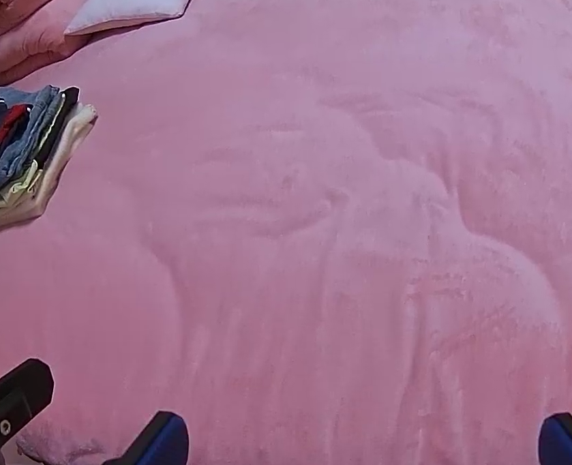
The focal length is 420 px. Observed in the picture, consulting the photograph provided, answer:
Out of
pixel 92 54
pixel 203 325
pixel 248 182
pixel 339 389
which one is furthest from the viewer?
pixel 92 54

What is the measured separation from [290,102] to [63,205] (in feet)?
1.389

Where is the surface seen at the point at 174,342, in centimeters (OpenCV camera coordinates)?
(-13.1, 12.2, 46.2)

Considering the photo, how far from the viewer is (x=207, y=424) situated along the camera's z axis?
1.318 feet

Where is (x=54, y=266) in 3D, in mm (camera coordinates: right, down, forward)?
(-367, 38, 587)

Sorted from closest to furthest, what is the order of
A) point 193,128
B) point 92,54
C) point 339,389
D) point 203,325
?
point 339,389, point 203,325, point 193,128, point 92,54

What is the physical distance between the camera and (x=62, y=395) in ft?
1.520

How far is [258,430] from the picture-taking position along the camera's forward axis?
386 mm

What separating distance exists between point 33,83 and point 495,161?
129.9 cm

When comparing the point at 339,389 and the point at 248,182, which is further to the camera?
the point at 248,182

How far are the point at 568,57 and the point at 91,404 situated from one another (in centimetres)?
94.3

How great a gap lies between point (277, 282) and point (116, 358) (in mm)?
222

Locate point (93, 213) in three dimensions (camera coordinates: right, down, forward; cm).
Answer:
(-31.3, -4.0, 62.9)

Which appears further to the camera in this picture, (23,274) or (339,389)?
(23,274)

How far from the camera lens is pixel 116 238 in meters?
0.579

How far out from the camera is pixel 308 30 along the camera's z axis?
79.8 centimetres

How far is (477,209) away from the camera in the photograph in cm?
46.5

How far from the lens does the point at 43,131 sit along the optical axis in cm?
70.0

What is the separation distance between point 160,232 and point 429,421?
1.362 ft

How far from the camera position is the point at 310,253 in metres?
0.483

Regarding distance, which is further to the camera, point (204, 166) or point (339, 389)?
point (204, 166)

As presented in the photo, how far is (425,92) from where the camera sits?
603 mm

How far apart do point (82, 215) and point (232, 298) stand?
336 mm
